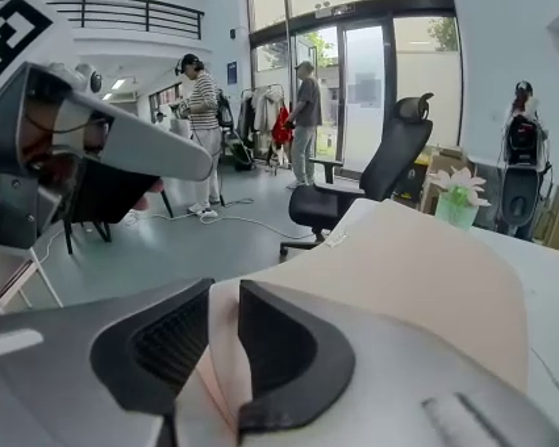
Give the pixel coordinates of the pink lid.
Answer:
(422, 283)

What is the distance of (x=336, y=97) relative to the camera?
2.69 meters

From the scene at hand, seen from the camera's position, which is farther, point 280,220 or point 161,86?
point 161,86

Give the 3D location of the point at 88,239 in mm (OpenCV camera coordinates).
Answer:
(-1640, 235, 1261)

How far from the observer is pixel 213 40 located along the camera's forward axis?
2839 mm

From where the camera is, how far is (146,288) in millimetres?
1049

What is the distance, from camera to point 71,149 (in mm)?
67

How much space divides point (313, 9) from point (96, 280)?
4226 millimetres

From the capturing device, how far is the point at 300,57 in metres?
2.60

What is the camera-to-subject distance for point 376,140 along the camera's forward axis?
2659 millimetres

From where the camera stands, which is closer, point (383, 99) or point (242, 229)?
point (242, 229)

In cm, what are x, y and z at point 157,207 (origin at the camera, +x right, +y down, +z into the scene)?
(-133.9, -14.3, 191.5)

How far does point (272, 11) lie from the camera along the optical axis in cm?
227.9

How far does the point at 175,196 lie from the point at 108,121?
2421mm

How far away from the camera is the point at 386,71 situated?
6.972 ft

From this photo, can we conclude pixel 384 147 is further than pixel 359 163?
No

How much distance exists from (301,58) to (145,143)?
366.9 cm

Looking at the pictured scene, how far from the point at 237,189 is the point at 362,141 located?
1.97m
